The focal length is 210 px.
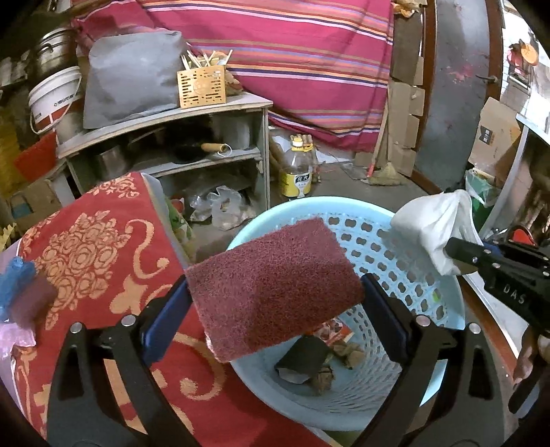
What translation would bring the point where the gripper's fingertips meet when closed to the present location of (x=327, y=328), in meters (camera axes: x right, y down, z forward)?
(0.086, 0.144, 0.176)

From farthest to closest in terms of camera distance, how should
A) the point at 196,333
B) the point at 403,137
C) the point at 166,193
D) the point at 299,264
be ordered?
the point at 403,137 → the point at 166,193 → the point at 196,333 → the point at 299,264

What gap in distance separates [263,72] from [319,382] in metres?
1.098

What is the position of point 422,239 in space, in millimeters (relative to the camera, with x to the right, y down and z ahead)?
(129, 18, 153)

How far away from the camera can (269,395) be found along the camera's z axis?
96 mm

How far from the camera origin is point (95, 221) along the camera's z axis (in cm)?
24.5

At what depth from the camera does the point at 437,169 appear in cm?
112.5

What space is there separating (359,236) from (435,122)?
1.391 metres

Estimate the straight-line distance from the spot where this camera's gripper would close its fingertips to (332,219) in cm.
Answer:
16.2

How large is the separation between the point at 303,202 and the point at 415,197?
4.306 feet

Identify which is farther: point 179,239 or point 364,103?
point 364,103

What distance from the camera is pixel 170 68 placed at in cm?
49.5

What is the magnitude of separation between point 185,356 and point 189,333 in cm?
2.1

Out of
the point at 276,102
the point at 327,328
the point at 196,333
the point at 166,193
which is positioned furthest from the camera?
the point at 276,102

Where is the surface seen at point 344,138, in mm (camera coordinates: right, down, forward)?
(451, -517, 1253)

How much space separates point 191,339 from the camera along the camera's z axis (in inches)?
5.44

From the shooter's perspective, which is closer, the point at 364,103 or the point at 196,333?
the point at 196,333

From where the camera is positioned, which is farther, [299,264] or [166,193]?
[166,193]

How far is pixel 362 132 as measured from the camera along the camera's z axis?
1269 millimetres

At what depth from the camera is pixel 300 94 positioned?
954 millimetres

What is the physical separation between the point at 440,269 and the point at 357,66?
1260mm

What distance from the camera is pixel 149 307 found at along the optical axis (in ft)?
0.240

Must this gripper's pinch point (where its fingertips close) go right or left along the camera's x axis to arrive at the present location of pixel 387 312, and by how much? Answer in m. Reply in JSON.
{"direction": "right", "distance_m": 0.047}

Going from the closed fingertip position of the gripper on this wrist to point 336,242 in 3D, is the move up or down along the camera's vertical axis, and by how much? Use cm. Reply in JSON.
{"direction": "up", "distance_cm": 2.3}

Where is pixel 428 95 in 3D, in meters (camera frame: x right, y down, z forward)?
(1.031, -0.829, 0.968)

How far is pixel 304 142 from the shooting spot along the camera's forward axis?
959mm

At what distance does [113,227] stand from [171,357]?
20.7cm
